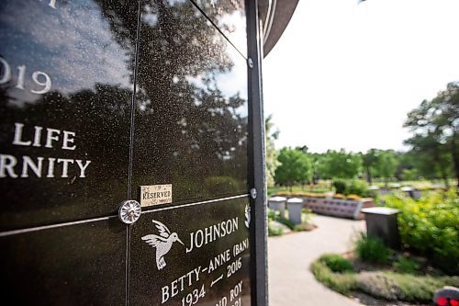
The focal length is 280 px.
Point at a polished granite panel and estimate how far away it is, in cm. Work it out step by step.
Position in the image: (193, 258)
Opposite edges: (130, 273), (248, 239)
Size in pixels = sqrt((248 - 130)^2 + (273 - 239)^2) = 123 px
True size: about 22.0 cm
Distance from the camera = focal length * true size / size in pixels = 280 * 22.0 / 123 = 50.1 cm
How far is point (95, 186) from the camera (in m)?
0.387
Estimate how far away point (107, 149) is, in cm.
40.0
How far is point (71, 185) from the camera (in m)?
0.368
